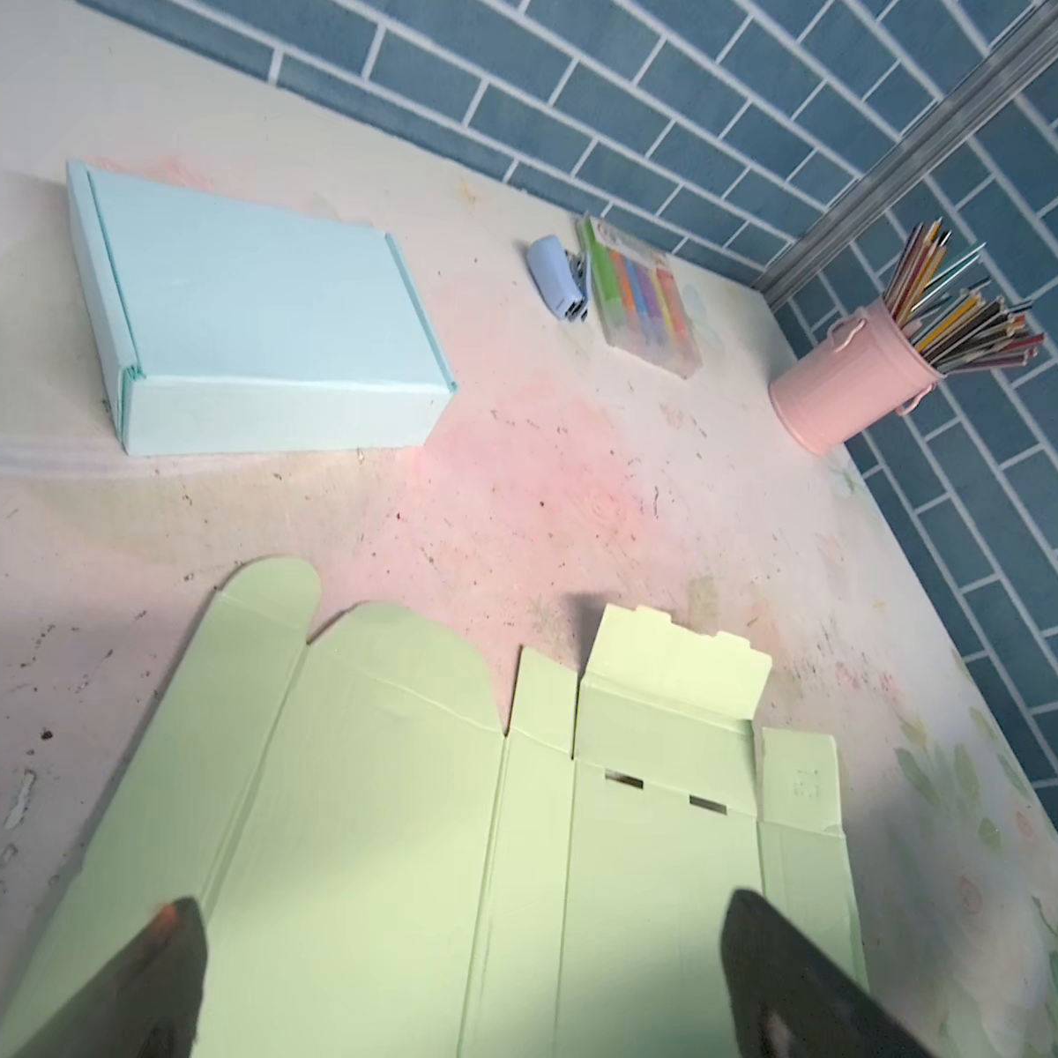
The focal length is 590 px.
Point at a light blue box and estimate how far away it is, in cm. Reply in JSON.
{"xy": [267, 343], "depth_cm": 25.5}
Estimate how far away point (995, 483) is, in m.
0.624
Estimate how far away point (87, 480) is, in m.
0.236
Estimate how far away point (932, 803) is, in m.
0.457
